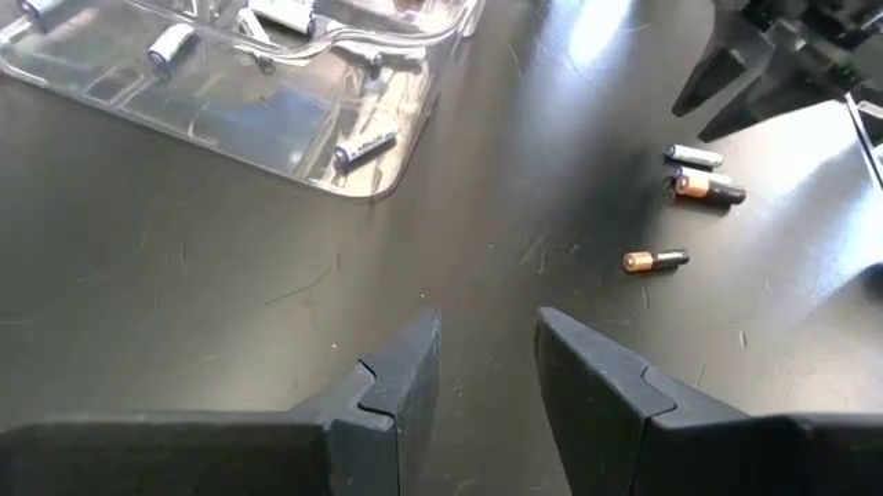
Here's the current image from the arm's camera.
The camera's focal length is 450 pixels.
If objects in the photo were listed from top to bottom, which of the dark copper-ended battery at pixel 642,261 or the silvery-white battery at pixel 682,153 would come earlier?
The silvery-white battery.
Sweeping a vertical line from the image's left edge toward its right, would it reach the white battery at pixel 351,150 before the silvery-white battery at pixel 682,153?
Yes.
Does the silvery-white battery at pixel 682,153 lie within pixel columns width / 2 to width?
Yes.
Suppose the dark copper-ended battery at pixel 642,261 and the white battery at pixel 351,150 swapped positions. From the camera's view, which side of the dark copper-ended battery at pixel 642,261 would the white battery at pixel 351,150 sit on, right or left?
Right.
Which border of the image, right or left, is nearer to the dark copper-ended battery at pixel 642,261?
Right.
